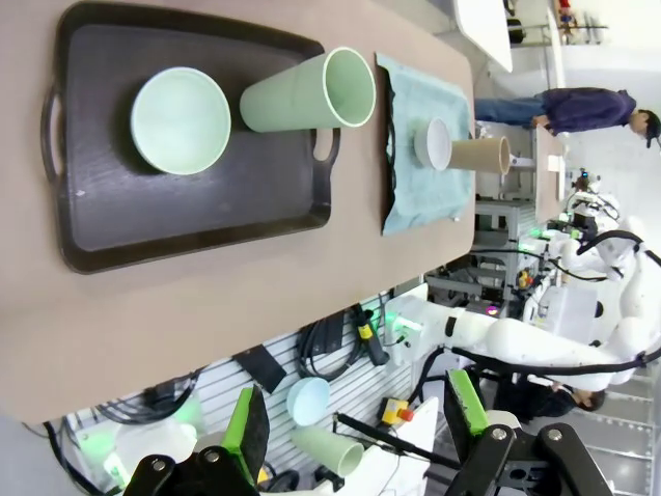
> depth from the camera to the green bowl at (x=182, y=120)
about 40.8 centimeters
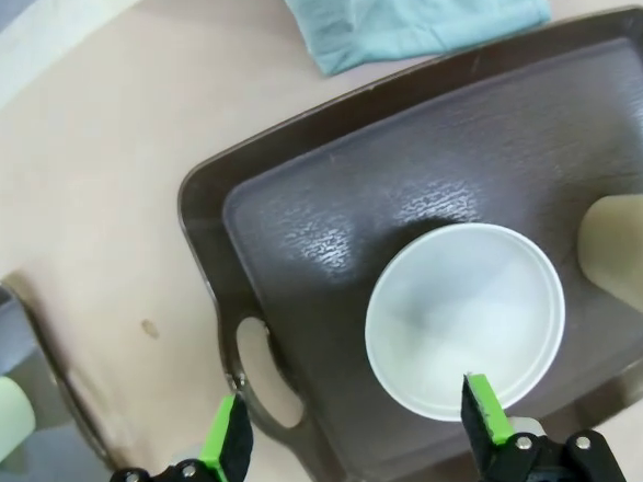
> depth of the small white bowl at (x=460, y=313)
about 23.4 centimeters
